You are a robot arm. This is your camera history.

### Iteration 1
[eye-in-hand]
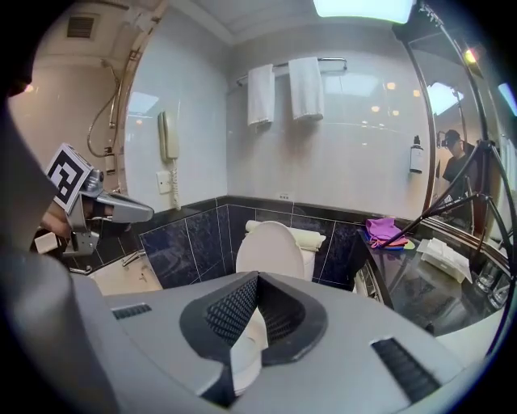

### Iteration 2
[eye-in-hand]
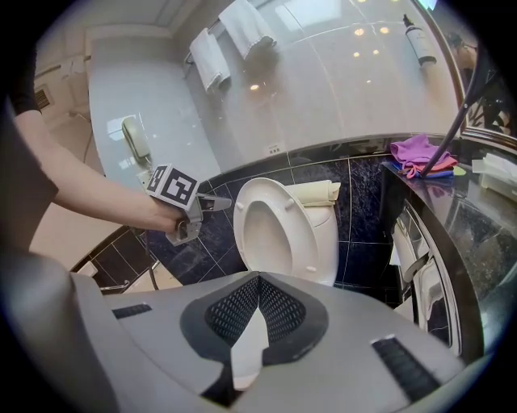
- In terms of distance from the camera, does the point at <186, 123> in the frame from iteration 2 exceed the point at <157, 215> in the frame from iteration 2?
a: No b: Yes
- b
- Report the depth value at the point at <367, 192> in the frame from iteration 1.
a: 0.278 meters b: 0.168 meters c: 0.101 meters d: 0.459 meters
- d
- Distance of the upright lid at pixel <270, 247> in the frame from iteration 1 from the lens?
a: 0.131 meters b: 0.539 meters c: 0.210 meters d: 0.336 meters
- b
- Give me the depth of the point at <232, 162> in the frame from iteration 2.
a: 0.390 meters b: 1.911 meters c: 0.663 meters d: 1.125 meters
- c
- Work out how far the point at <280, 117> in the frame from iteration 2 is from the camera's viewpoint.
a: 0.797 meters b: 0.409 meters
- b
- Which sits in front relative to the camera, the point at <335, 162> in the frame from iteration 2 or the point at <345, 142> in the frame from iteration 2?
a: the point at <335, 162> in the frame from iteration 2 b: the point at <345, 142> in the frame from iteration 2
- b
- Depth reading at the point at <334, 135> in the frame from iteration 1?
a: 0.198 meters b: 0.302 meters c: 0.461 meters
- c
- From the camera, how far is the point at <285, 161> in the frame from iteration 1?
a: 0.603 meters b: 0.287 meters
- a
